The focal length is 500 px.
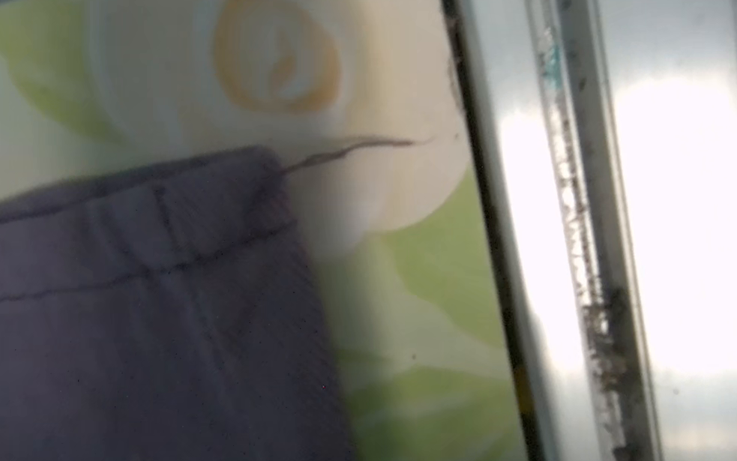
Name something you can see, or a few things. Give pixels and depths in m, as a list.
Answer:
- metal rail (646, 229): 0.083 m

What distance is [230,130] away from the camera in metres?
0.089

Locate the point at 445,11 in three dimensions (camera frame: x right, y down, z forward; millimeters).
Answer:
(13, -35, 85)

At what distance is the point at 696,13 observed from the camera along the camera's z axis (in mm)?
77

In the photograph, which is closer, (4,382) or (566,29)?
(566,29)

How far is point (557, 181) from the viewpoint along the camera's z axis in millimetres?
83

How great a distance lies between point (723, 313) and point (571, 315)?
2.6 cm

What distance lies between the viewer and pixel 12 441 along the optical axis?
0.343ft

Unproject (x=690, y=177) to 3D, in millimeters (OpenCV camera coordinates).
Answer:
(54, -8, 81)

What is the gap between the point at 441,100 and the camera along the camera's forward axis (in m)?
0.084

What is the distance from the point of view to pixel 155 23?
89 millimetres

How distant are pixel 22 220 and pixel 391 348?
0.069m

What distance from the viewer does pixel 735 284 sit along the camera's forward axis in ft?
0.269

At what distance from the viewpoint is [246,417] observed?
0.303 ft

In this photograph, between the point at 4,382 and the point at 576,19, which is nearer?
the point at 576,19

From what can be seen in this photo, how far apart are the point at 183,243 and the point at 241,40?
3.4 centimetres

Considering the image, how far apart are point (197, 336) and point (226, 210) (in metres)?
0.022
